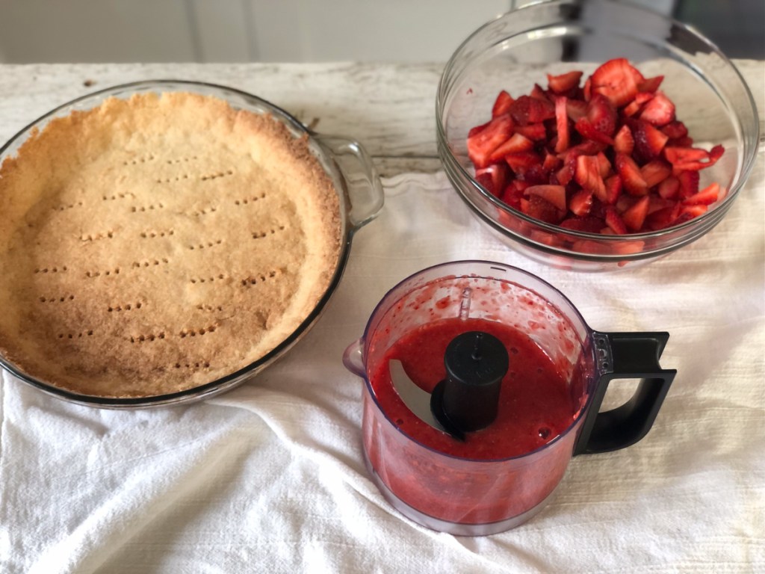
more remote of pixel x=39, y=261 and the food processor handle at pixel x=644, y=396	Pixel x=39, y=261.
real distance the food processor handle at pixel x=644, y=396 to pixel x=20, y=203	45.3 cm.
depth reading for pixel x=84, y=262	82.0 cm.
